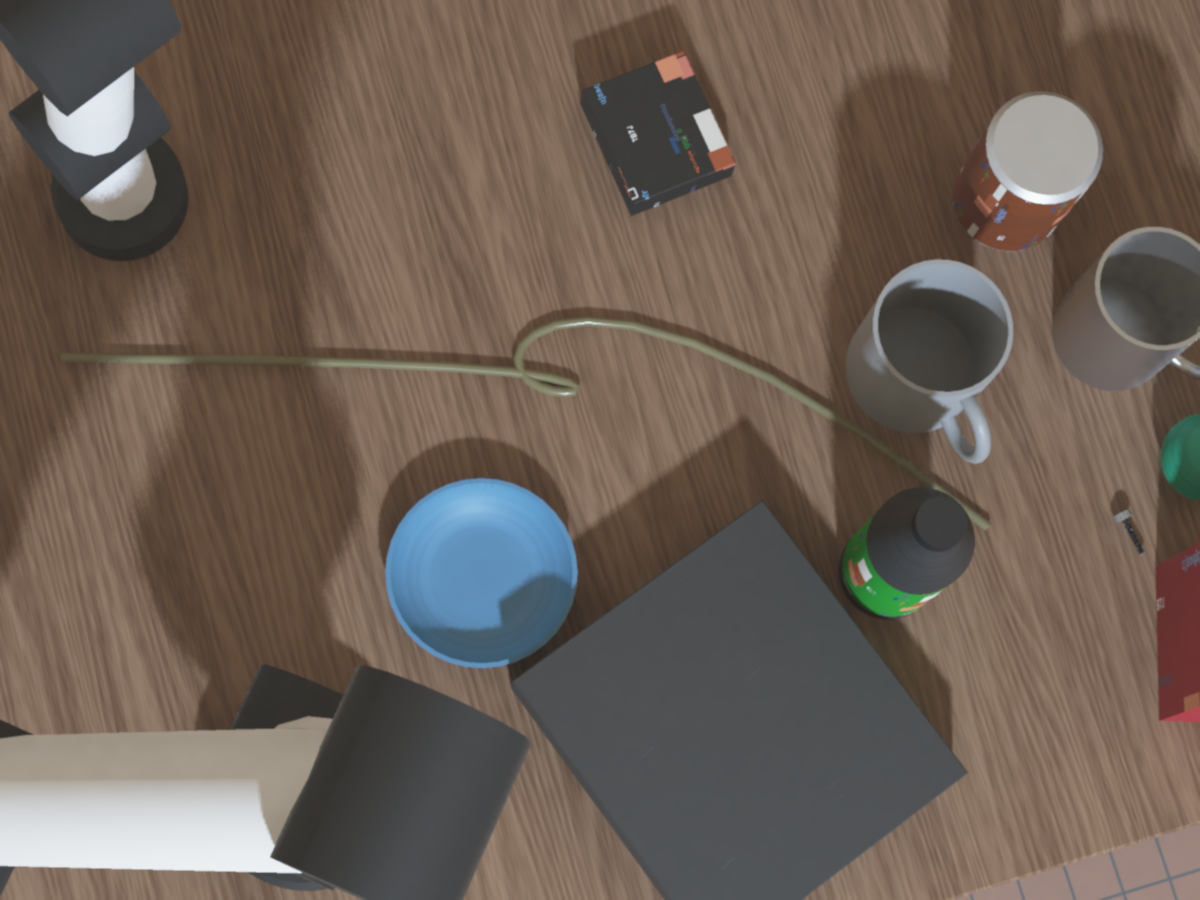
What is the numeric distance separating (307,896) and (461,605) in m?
0.20

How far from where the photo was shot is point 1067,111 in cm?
149.9

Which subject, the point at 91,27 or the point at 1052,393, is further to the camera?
the point at 1052,393

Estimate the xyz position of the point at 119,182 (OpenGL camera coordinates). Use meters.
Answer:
(-0.293, 0.163, -1.458)

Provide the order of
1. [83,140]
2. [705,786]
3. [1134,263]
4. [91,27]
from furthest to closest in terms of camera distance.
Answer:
[1134,263] → [705,786] → [83,140] → [91,27]

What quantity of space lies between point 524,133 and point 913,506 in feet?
1.27

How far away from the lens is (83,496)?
1.52 meters

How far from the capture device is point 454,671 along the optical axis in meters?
1.51

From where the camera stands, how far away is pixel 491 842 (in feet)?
4.89

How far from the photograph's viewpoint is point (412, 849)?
109.9 centimetres

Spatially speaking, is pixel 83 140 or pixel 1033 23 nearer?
pixel 83 140

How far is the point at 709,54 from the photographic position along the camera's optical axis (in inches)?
63.34

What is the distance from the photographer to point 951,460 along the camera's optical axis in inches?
61.42

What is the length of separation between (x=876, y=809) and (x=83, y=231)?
615mm

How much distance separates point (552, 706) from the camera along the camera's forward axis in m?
1.46

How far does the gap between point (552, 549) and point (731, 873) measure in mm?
233

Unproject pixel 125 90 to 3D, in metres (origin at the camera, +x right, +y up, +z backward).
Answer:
(-0.249, 0.189, -1.258)
